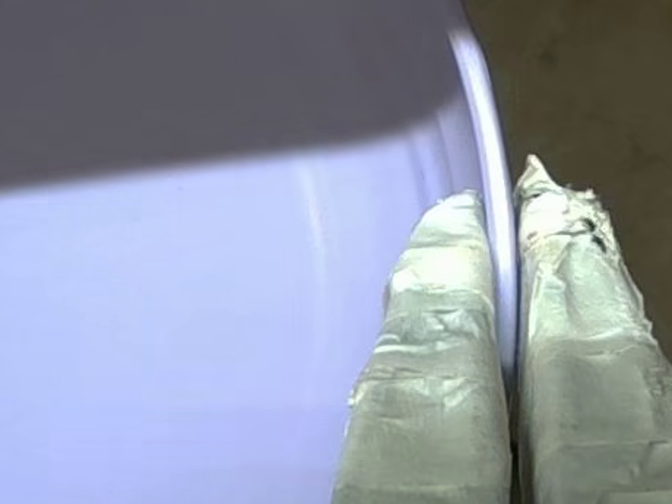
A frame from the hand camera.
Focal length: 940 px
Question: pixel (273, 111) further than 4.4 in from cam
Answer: yes

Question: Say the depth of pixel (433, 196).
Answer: about 0.14 m

